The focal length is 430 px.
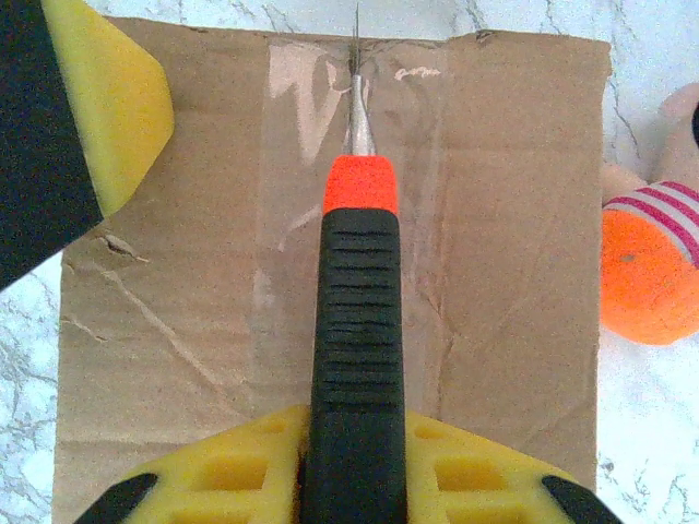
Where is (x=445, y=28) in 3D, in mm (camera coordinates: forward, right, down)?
(277, 62, -154)

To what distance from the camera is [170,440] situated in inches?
4.03

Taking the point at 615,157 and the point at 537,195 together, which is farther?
the point at 615,157

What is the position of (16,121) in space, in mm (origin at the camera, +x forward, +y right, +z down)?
(60, -47, -20)

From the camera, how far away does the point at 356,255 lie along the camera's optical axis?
0.072 meters

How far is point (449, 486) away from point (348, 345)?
2.5 cm

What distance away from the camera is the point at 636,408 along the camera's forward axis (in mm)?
282

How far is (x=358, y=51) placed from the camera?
0.104 m

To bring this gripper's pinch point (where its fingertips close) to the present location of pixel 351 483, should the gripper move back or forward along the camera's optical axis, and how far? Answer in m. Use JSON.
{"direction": "back", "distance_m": 0.034}

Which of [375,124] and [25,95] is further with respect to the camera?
[375,124]

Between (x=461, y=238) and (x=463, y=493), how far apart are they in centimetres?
5.6

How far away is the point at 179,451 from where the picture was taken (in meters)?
0.072

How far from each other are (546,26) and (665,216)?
0.495ft

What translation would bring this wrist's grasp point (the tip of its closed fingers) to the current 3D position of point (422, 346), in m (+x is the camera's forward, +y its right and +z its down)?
(0.009, 0.017, -0.017)

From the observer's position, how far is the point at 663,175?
0.843 feet

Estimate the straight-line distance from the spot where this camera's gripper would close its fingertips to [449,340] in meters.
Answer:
0.031

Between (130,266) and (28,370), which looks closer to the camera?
(130,266)

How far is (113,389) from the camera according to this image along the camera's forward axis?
0.103m

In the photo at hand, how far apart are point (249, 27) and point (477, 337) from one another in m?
0.256

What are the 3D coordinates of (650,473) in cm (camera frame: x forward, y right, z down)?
(28.2, 19.9, 13.7)

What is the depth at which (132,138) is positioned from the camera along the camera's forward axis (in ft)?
0.246

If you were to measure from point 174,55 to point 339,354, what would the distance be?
86 millimetres

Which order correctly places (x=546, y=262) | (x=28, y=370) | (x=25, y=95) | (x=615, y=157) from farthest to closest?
(x=615, y=157) → (x=28, y=370) → (x=546, y=262) → (x=25, y=95)

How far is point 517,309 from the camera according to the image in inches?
3.98

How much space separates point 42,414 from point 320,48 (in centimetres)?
27.2

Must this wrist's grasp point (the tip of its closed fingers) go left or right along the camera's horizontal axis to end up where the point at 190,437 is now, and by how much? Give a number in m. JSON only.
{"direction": "left", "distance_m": 0.038}

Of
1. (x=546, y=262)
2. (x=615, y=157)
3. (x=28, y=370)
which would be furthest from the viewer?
(x=615, y=157)
